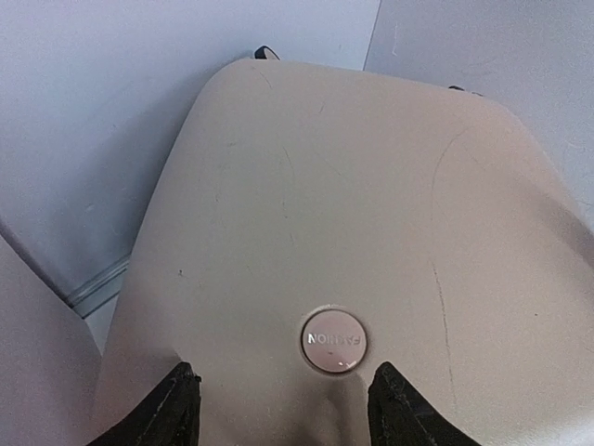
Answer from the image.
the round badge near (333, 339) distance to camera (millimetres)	113
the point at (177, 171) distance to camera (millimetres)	166
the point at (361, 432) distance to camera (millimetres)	92
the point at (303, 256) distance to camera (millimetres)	136
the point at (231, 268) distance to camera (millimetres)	131
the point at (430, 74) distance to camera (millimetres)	491
